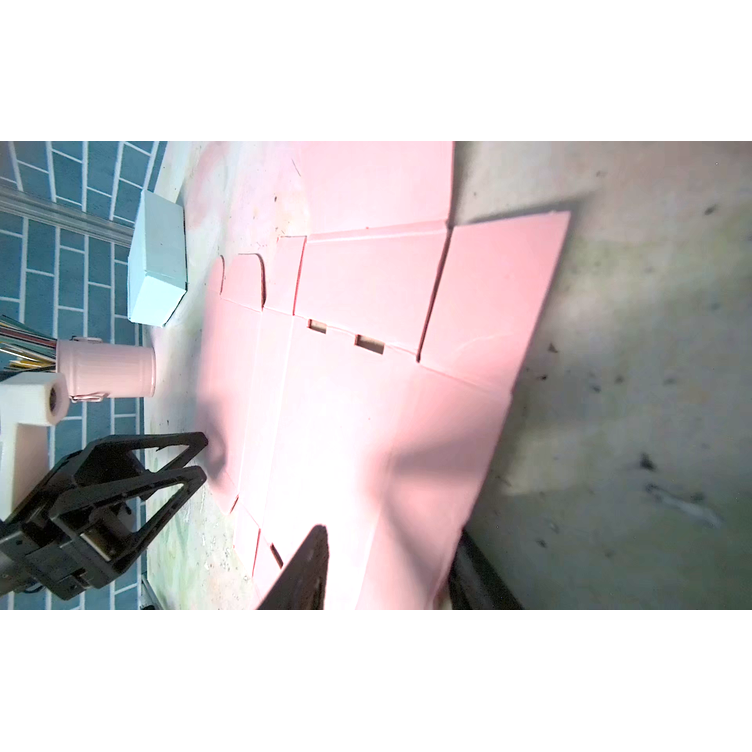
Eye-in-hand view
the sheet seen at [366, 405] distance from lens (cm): 12
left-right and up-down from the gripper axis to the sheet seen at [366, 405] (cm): 1 to the left and 3 up
